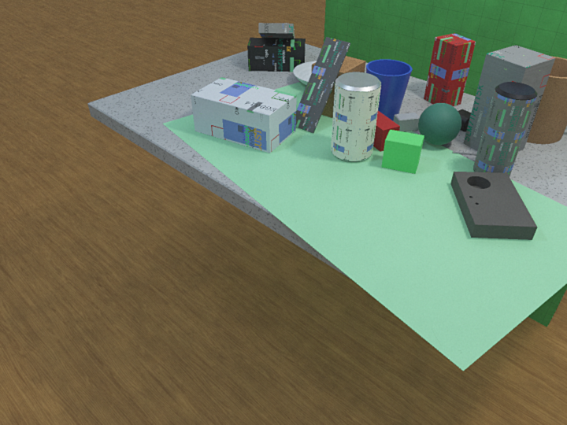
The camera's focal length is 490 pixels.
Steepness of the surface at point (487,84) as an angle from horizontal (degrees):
90 deg
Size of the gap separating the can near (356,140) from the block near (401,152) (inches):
0.8 inches
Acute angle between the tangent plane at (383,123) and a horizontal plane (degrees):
0 deg
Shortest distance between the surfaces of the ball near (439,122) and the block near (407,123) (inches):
0.5 inches
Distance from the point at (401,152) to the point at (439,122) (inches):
3.7 inches
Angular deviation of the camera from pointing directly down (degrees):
53 deg
